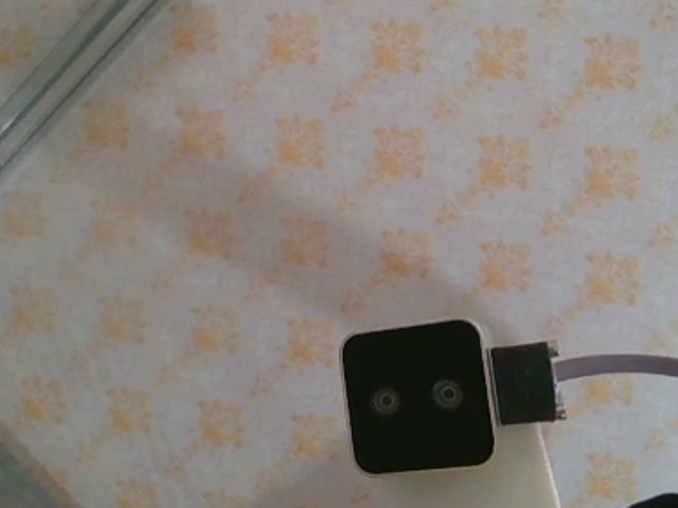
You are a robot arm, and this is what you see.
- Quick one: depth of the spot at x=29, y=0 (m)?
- About 0.582 meters.
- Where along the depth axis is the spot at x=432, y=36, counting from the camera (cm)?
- About 63.8 centimeters.
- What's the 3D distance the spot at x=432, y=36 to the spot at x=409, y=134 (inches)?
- About 3.5 inches.
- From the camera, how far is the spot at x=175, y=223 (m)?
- About 0.683 meters.
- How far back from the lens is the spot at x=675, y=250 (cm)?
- About 61.8 centimeters.
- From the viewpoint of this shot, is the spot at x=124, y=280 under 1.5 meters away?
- Yes.
